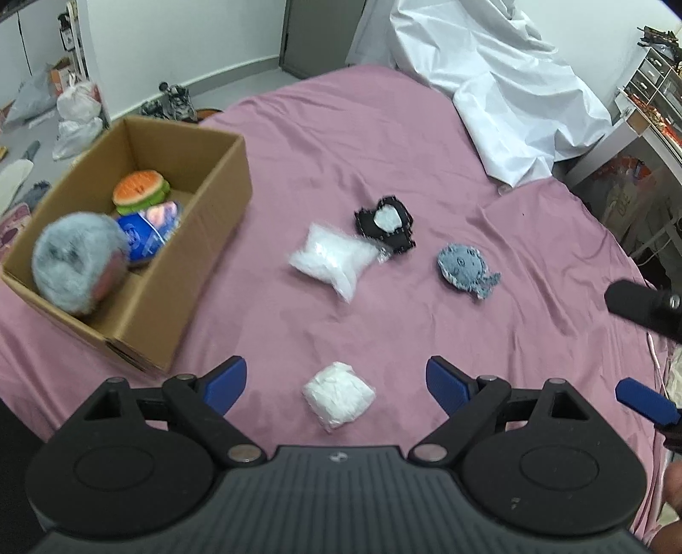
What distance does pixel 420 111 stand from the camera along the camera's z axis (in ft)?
1.514

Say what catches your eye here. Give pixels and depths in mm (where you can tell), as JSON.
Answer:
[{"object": "clear white bag", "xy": [330, 257]}, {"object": "blue pack", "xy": [148, 229], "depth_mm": 248}, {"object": "blue whale plush", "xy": [467, 267], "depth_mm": 293}, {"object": "pink bed sheet", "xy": [425, 170], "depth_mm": 387}, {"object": "blurred grey fluffy ball", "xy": [79, 263], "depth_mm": 186}, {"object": "cardboard box", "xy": [205, 221], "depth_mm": 219}]

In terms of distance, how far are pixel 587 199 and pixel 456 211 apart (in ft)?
2.704

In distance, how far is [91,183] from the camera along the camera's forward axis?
22.8cm

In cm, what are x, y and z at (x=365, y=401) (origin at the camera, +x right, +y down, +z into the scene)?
(2.0, 8.3, 21.6)

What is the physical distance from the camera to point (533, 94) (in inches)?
18.81

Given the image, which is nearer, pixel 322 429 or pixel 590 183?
pixel 322 429

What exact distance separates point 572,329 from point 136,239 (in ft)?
1.515

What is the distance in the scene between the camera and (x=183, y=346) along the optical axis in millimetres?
239

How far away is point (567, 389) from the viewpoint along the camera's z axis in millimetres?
77

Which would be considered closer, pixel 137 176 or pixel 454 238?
pixel 137 176

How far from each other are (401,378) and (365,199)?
7.47 inches

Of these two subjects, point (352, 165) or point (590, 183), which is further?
point (590, 183)

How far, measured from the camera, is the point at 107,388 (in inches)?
2.95

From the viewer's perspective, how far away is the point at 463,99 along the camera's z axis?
48.4 centimetres

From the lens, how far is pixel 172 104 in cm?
93.2

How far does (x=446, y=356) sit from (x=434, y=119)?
391mm

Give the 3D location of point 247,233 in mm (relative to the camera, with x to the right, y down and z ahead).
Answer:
(-89, -50, 299)
